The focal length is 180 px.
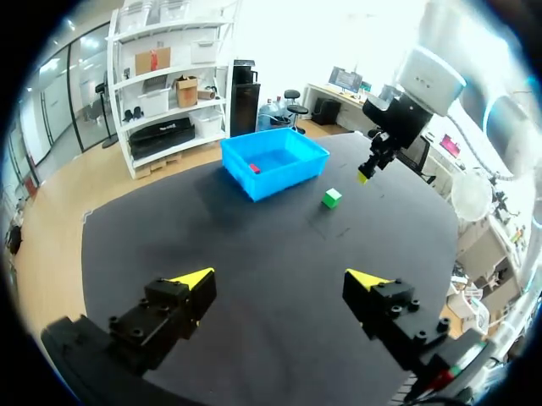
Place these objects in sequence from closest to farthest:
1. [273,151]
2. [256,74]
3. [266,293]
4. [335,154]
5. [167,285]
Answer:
[167,285], [266,293], [273,151], [335,154], [256,74]

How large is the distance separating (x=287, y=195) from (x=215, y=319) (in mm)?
291

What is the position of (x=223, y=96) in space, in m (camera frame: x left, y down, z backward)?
(0.605, -1.192, -1.593)

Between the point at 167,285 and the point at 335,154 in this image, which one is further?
the point at 335,154

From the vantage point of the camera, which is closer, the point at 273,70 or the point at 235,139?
the point at 235,139

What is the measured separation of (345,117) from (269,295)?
127.14 inches

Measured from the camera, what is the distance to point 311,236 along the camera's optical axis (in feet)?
1.093

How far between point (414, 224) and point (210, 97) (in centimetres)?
182.7

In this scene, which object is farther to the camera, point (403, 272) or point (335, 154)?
point (335, 154)

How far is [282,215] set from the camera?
0.360 metres

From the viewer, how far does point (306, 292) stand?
25.6 centimetres

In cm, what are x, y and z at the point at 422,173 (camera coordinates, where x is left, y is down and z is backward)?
(-127.1, -29.5, -118.8)

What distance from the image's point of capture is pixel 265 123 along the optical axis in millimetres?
2075

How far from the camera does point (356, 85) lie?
2.185m

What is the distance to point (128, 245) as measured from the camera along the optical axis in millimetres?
247

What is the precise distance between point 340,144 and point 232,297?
2.180 ft

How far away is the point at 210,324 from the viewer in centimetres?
20.0

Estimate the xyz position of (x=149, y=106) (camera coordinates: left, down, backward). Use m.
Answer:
(1.072, -0.835, -1.002)

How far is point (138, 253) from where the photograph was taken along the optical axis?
244 millimetres

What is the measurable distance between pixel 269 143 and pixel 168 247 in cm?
38.3

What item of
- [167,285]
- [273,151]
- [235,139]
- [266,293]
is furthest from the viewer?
[273,151]

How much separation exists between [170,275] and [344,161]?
22.89 inches

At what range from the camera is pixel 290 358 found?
0.593 ft
